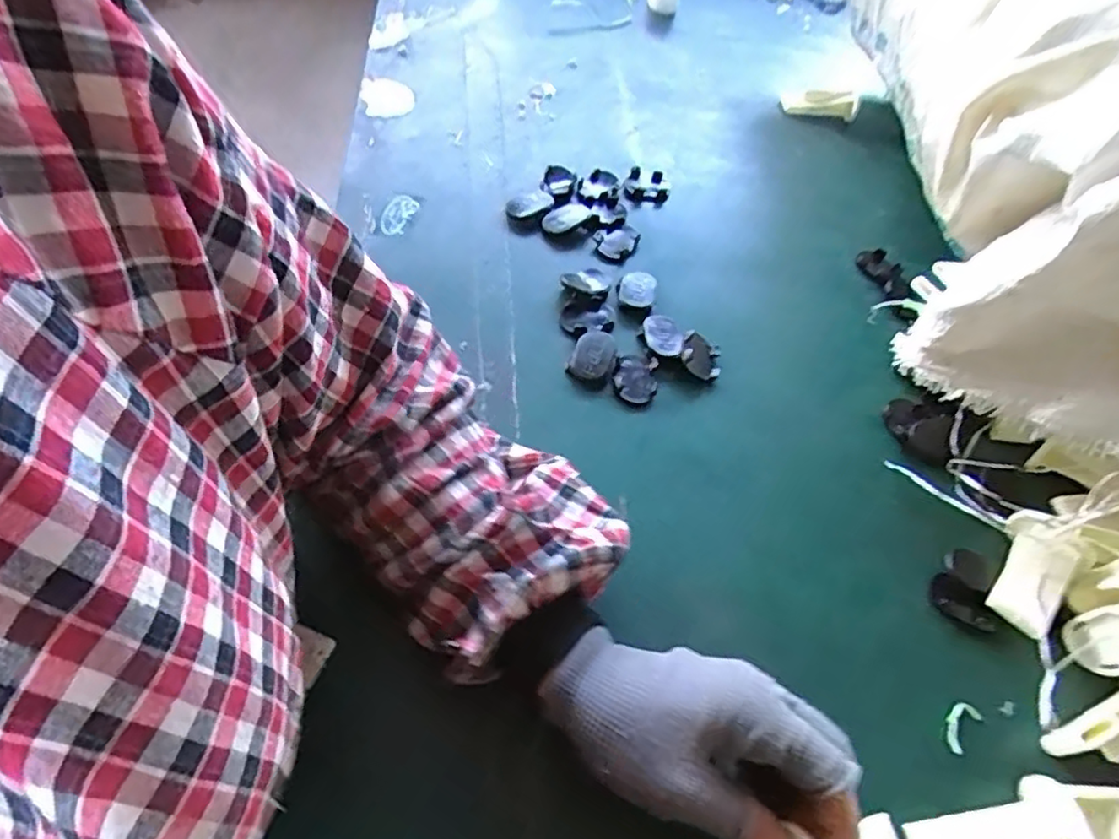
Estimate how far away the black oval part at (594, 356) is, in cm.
46.4
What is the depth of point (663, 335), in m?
0.482
